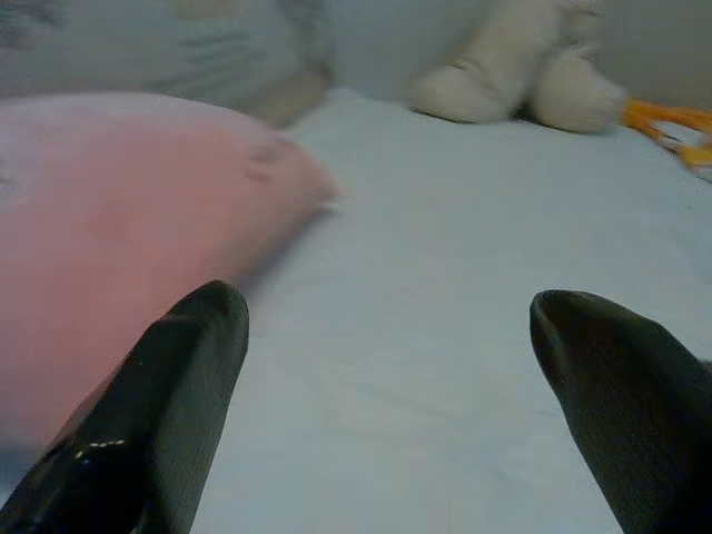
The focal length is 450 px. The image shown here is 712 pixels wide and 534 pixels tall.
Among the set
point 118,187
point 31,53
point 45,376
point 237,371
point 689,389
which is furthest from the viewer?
point 31,53

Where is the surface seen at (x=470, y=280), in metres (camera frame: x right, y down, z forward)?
(0.113, 0.016, 0.450)

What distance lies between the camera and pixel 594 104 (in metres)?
0.962

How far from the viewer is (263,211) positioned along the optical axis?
338 mm

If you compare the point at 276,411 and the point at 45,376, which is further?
the point at 276,411

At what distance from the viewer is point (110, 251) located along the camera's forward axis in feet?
0.787

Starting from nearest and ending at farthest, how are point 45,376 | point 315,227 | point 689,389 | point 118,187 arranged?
1. point 689,389
2. point 45,376
3. point 118,187
4. point 315,227

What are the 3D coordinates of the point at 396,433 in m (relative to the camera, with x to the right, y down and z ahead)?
(0.025, 0.106, 0.283)

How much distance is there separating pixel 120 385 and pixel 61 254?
206 millimetres

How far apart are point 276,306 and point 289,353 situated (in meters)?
0.058

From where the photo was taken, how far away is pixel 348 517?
235 millimetres

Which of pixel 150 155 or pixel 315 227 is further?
pixel 315 227

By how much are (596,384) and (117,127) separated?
341 millimetres

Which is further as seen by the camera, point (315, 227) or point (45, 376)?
point (315, 227)

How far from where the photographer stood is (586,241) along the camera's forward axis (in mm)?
552

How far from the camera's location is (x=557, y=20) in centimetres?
96.2

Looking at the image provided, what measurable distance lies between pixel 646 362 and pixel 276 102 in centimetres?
89.5

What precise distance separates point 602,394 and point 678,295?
490 millimetres

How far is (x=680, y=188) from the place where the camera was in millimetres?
775

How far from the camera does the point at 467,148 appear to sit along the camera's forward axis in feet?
2.729

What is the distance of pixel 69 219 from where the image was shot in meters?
0.243

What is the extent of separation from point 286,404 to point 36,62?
1.204 feet

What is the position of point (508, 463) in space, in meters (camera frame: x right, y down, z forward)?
(0.093, 0.121, 0.273)
